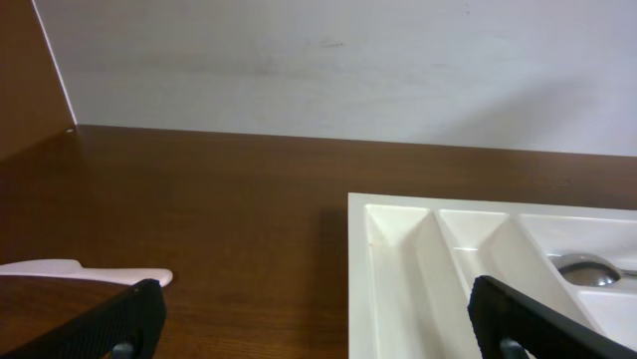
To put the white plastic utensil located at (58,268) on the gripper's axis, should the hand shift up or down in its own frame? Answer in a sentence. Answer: Shift down.
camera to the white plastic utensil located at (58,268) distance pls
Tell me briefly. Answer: Close to 320mm.
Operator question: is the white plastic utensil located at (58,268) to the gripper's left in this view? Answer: Yep
